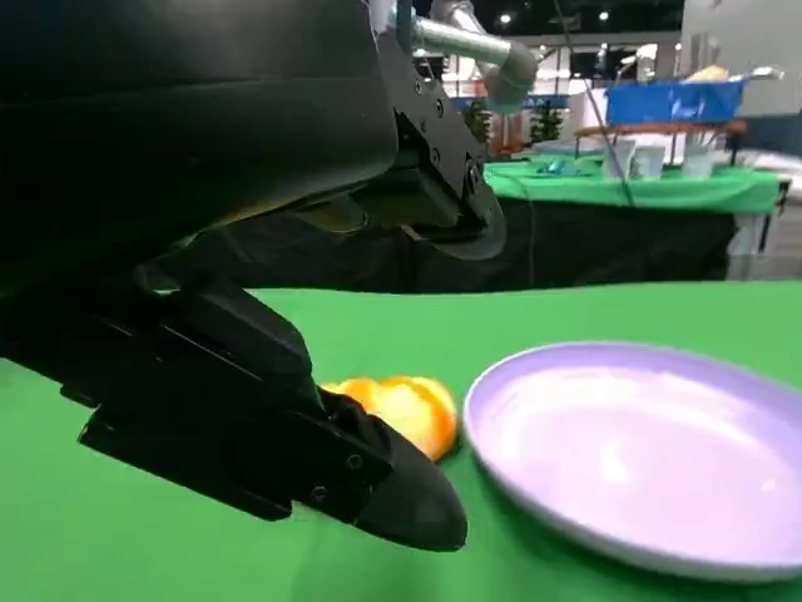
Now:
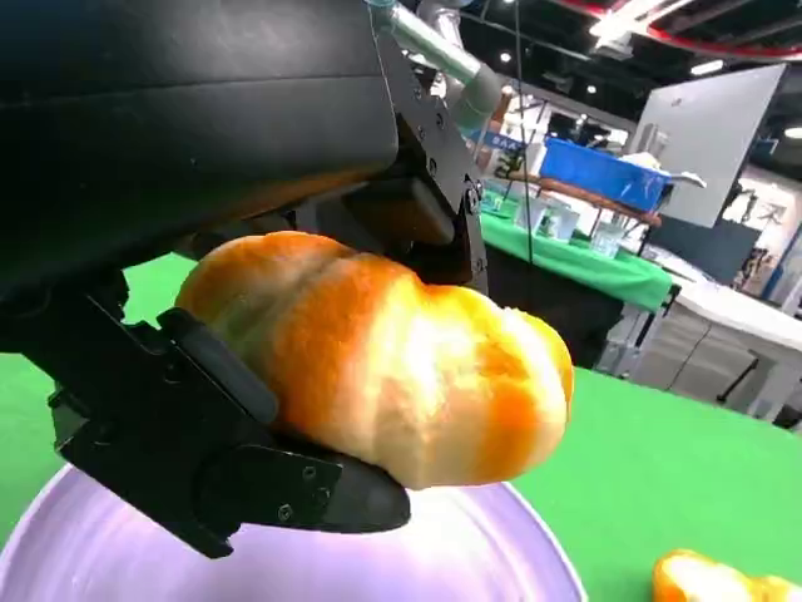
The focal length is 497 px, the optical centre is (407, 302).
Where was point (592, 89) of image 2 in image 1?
[604, 15]
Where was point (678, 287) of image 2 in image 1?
[787, 182]
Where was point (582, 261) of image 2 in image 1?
[681, 190]
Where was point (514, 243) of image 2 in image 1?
[610, 195]
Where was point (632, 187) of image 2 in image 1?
[707, 104]
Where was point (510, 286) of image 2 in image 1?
[619, 235]
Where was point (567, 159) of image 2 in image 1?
[630, 101]
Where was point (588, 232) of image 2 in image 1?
[673, 161]
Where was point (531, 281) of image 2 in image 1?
[638, 224]
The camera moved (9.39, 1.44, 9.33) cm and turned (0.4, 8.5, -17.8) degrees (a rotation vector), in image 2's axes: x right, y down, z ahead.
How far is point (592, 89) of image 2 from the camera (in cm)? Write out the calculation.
Match in image 1: (604, 15)
Lens distortion: small
With the camera's turn undone = (604, 15) rotated by (-0.4, -8.5, 17.8) degrees = (595, 94)
Disparity in y = 94 - 89 = 5 px, too small to triangulate
Depth ~ 452.4 cm
